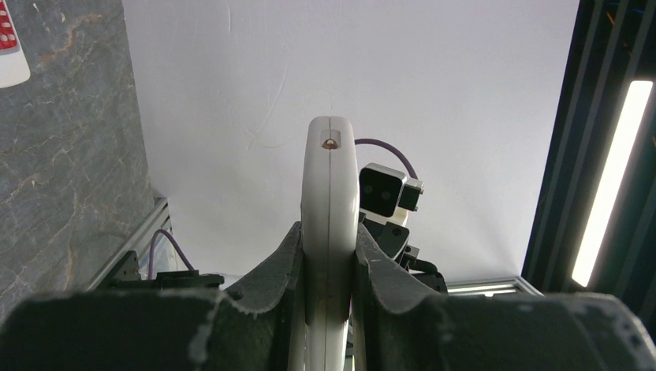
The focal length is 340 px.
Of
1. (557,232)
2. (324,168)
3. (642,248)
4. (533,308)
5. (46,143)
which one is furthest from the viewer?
(557,232)

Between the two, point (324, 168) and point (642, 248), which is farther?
point (642, 248)

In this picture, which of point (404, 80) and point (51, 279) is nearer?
point (51, 279)

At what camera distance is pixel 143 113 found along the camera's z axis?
0.673m

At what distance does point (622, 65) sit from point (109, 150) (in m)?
2.598

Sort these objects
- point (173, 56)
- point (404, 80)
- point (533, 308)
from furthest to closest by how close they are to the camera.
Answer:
point (404, 80) > point (173, 56) > point (533, 308)

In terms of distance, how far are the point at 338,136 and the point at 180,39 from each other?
659mm

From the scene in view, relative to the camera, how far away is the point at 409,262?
30.3 cm

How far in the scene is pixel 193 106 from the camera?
0.691 m

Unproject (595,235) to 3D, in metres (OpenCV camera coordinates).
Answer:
(1.580, 0.294, 1.952)

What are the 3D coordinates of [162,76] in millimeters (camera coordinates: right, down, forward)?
(-321, -212, 663)

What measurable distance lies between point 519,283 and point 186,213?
2.992 ft

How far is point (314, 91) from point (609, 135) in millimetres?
2124

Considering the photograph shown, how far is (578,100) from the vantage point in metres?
2.038

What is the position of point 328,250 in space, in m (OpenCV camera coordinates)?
(0.000, 0.020, 0.104)

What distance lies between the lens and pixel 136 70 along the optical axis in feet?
2.093

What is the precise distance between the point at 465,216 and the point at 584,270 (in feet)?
5.579

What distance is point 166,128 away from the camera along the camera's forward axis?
2.281 feet

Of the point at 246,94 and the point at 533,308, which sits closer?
the point at 533,308

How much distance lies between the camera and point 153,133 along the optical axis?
0.692 metres

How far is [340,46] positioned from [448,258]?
609 millimetres

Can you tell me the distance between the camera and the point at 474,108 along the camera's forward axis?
0.778m

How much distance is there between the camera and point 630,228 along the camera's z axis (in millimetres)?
1847
